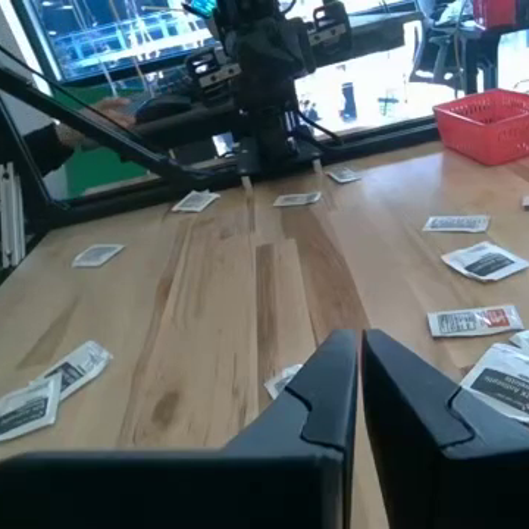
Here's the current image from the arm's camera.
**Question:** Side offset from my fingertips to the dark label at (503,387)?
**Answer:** 9.9 centimetres to the right, approximately.

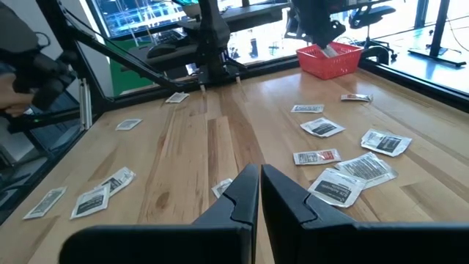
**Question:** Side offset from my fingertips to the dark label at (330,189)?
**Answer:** 9.7 centimetres to the right, approximately.

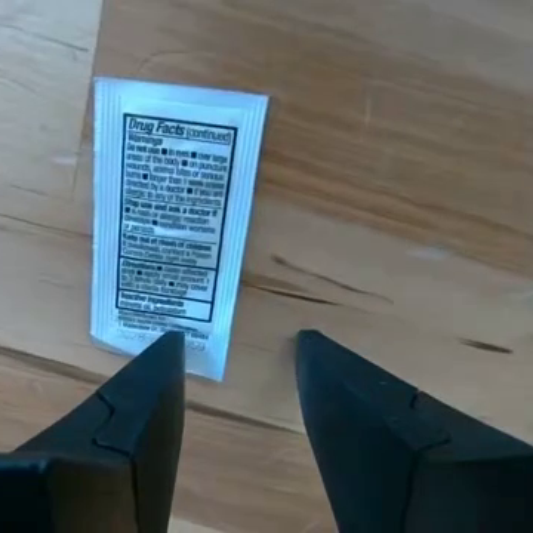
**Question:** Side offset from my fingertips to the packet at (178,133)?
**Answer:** 1.5 centimetres to the left, approximately.

